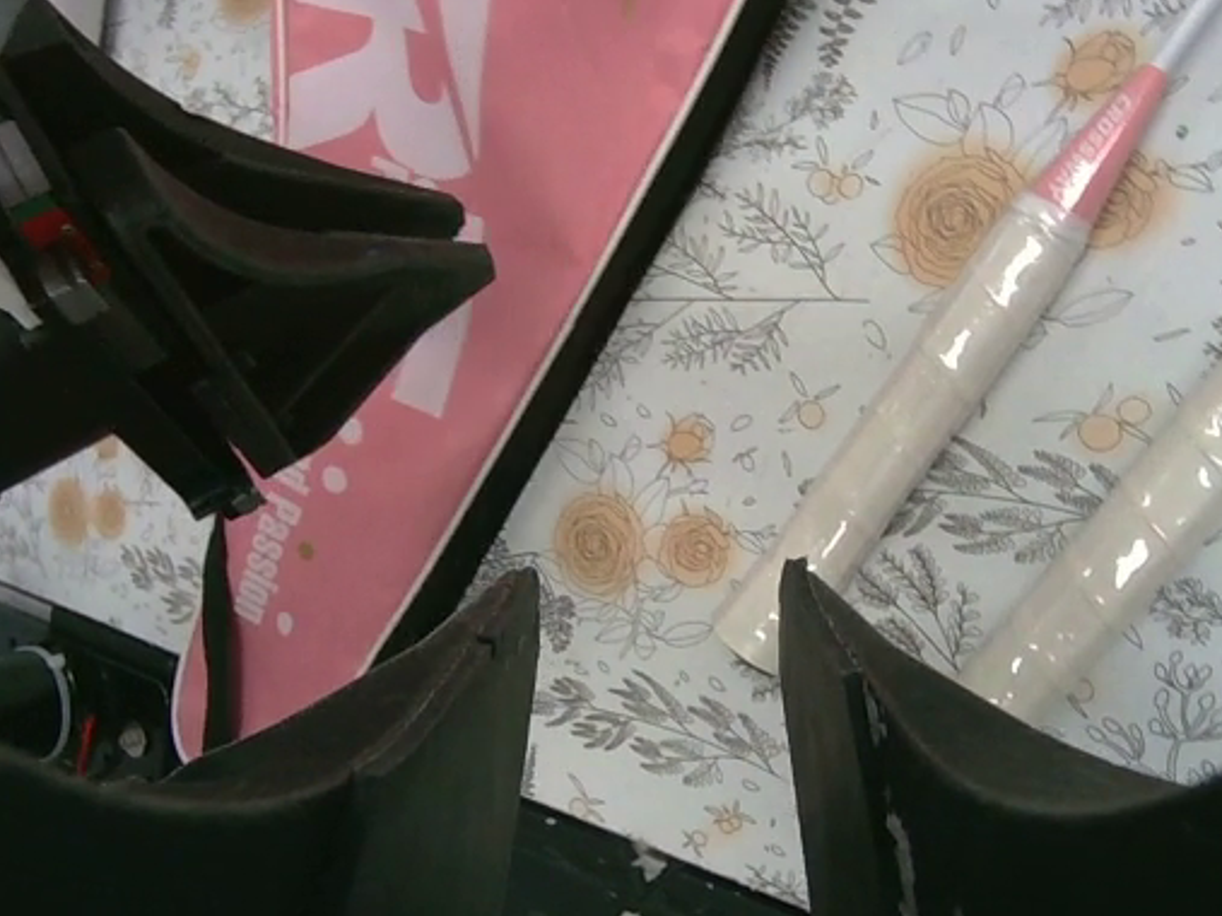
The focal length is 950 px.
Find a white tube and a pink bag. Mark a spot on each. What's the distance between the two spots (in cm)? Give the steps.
White tube: at (979, 324), depth: about 27.1 cm
Pink bag: at (533, 47), depth: about 32.2 cm
Gap across the image: about 17.0 cm
Depth gap = 32.2 - 27.1 = 5.1 cm
Total distance = sqrt(gap across the image^2 + depth gap^2) = sqrt(17.0^2 + 5.1^2) = 17.7 cm
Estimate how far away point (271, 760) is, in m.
0.074
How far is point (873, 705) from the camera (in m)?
0.091
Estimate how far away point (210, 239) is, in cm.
18.1
